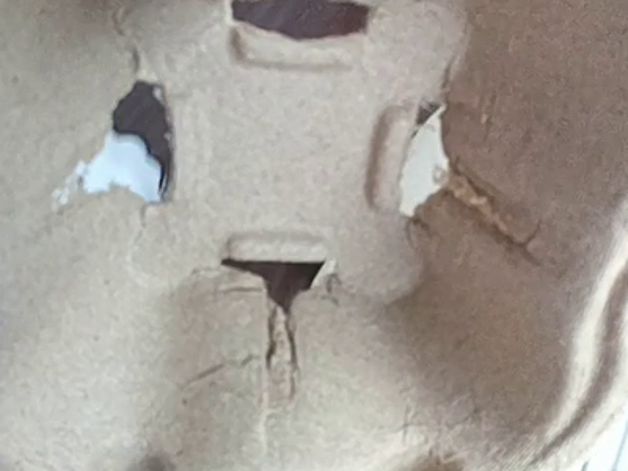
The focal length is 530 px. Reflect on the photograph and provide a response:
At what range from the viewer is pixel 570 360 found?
0.069 meters

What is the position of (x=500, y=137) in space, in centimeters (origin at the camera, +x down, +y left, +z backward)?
(-1.5, -2.8, -7.5)

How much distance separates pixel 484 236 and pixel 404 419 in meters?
0.033

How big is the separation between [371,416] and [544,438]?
2.9 centimetres

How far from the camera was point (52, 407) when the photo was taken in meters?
0.070

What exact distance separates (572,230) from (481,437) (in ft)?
0.119

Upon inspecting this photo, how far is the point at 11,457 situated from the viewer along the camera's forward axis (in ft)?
0.216

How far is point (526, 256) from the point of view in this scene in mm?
75

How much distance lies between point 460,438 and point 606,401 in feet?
0.081

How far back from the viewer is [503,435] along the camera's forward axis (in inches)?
3.03

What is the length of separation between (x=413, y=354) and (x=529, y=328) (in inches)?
0.87

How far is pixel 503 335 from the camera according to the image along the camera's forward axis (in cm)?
7.9

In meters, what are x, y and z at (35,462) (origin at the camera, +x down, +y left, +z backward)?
(0.035, 0.042, -0.068)

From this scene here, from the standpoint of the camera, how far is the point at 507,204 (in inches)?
3.01

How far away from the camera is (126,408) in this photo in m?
0.079

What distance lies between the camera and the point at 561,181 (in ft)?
0.223

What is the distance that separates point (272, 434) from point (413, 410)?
0.024m

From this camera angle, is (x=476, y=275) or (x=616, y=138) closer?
(x=616, y=138)

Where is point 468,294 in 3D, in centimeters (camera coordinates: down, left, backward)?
(1.0, -2.6, -8.5)

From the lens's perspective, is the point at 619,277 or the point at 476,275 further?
the point at 476,275

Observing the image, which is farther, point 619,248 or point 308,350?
point 308,350
